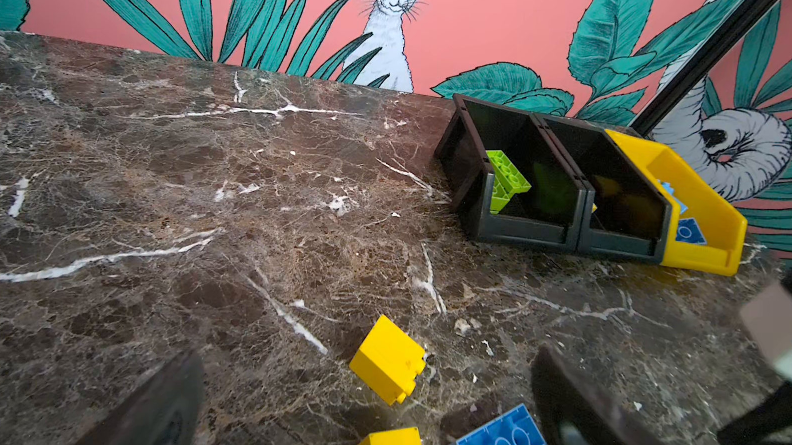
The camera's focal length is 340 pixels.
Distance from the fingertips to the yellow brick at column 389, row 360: 15.4cm.
